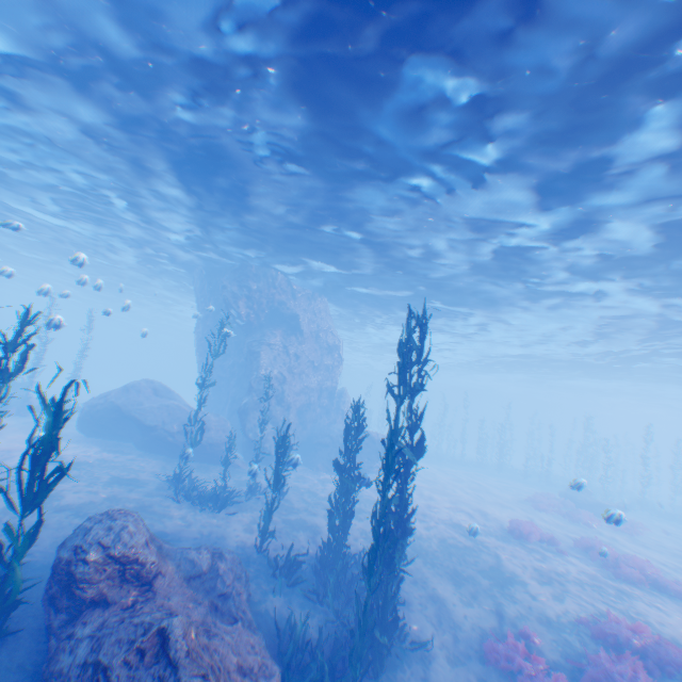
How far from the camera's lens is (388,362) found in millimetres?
61562

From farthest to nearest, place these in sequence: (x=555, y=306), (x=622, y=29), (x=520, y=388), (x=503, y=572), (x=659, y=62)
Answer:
(x=520, y=388) → (x=555, y=306) → (x=503, y=572) → (x=659, y=62) → (x=622, y=29)

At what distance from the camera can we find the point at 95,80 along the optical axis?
395 inches

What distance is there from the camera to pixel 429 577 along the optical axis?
11828 millimetres

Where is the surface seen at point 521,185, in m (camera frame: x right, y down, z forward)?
(5.87, -5.04, 11.08)

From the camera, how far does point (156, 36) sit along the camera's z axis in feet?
27.4

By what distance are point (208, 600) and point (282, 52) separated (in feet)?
40.8

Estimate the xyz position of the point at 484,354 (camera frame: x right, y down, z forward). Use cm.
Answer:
(1618, 150, 3850)

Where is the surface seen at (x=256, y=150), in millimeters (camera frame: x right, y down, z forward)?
(-2927, -6572, 11781)

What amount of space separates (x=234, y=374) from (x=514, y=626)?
20.6 metres

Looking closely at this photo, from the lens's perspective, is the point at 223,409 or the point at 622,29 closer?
the point at 622,29

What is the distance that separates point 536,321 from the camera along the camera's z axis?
945 inches

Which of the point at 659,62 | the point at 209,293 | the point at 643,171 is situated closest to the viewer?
the point at 659,62

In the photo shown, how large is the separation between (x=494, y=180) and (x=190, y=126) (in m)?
10.1

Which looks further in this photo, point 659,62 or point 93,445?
point 93,445

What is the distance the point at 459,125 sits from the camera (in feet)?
30.3

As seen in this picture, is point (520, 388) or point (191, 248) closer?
point (191, 248)

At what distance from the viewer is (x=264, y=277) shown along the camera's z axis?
2289cm

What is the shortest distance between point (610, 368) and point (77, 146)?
43607mm

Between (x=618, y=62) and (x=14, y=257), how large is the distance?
4729cm

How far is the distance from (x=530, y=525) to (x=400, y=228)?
1518 centimetres

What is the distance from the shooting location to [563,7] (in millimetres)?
6316

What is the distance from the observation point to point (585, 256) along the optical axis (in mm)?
14523
